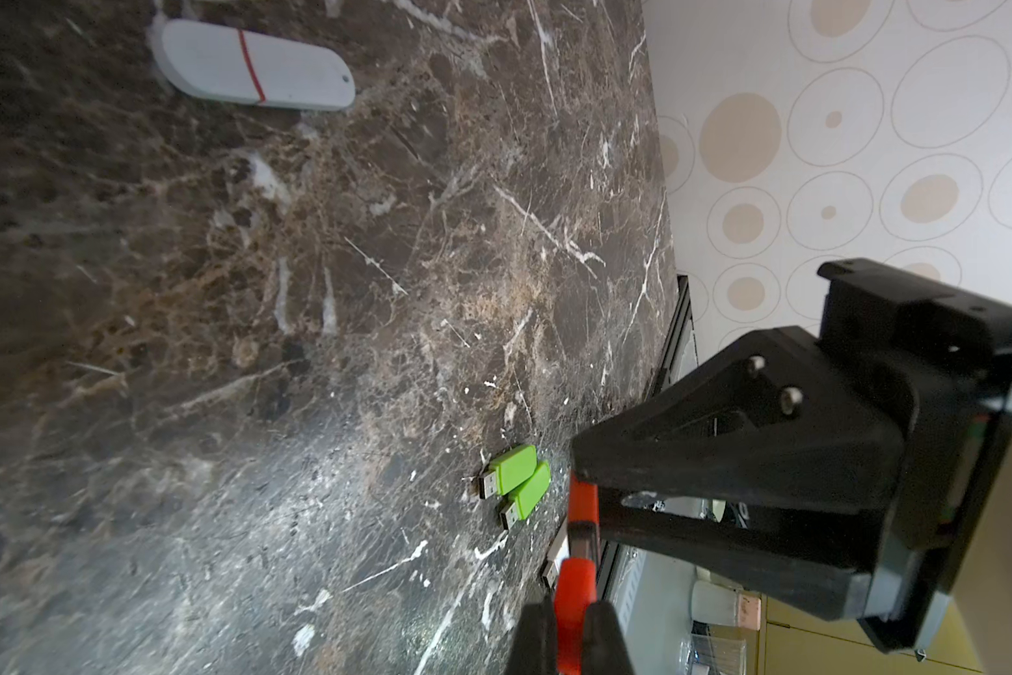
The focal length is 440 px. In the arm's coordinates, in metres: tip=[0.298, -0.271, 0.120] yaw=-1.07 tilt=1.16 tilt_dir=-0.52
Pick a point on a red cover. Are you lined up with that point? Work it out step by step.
Red cover: at (573, 623)
Going straight down, the gripper lands at: (566, 626)
Error right in the image ≈ -0.006 m
Error up in the image ≈ 0.004 m
Image right, in the arm's axes = (cos(yaw), sin(yaw)) = (cos(-1.07), sin(-1.07)) = (0.480, -0.877)
Image up, in the arm's axes = (-sin(yaw), cos(yaw)) = (0.877, 0.480)
Move = error right · image right + error up · image up = -0.006 · (0.480, -0.877) + 0.004 · (0.877, 0.480) = (0.001, 0.007) m
Target = tip + move = (0.298, -0.271) + (0.001, 0.007) = (0.299, -0.264) m
Distance to move = √(0.001² + 0.007²) = 0.007 m
Lined up (within 0.02 m)? 0.007 < 0.02, so yes
